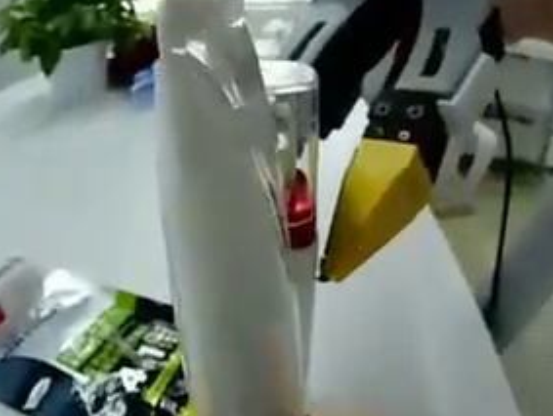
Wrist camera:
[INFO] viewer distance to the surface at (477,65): 13.1 cm.
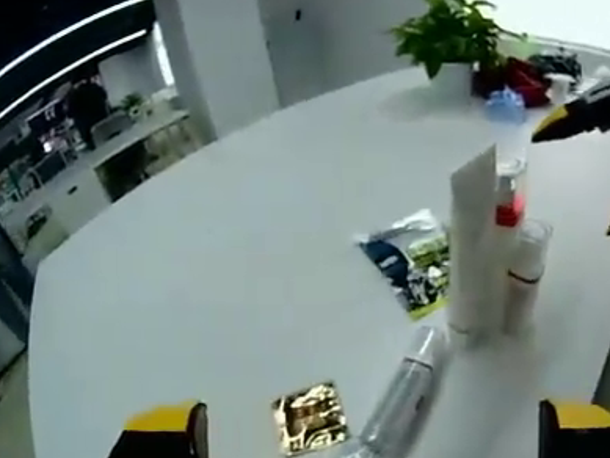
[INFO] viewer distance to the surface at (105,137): 287.1 cm.
